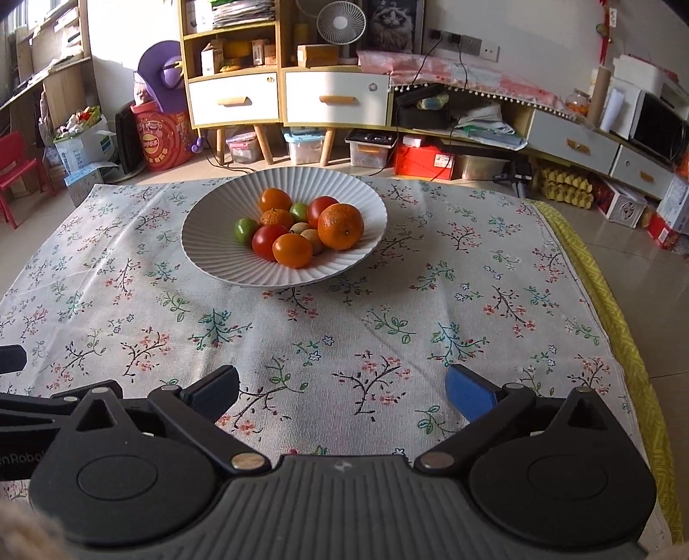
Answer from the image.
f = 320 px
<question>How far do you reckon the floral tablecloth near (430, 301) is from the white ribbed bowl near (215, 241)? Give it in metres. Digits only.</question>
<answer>0.216</answer>
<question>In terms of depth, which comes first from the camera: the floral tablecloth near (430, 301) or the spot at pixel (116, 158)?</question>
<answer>floral tablecloth near (430, 301)</answer>
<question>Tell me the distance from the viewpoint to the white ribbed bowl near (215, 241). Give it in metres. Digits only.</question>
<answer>0.303</answer>
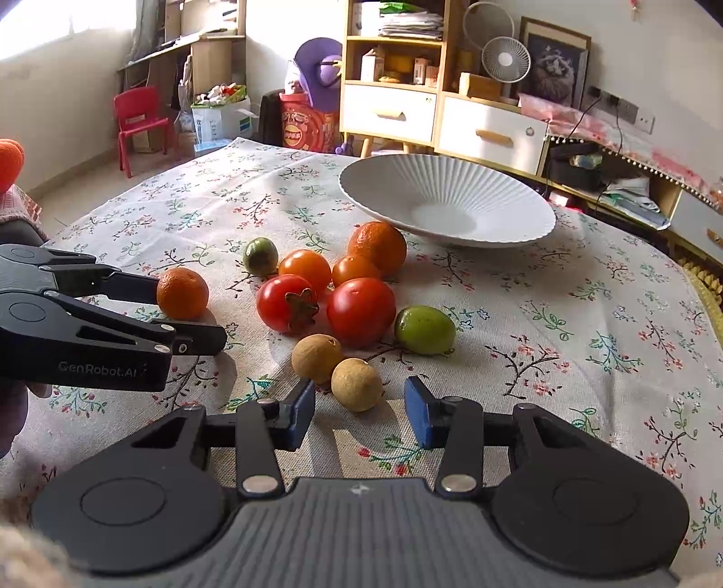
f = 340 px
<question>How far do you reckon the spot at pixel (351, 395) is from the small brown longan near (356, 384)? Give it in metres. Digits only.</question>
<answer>0.006</answer>
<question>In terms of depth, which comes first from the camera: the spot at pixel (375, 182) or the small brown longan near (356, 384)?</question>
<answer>small brown longan near (356, 384)</answer>
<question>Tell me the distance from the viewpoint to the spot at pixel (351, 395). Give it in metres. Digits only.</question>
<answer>0.149</answer>
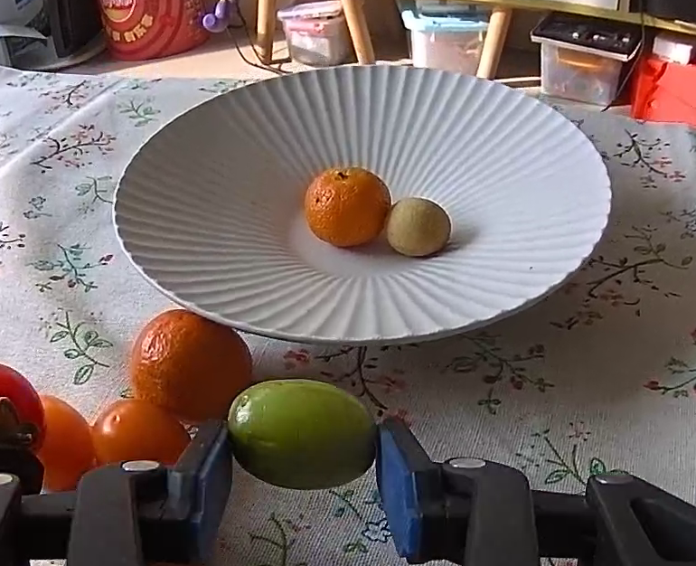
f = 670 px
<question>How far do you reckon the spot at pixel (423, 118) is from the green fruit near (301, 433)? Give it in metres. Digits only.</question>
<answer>0.233</answer>
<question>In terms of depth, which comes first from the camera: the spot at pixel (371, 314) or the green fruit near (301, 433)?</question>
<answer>green fruit near (301, 433)</answer>
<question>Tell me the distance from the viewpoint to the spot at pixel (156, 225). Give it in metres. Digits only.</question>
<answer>0.264</answer>
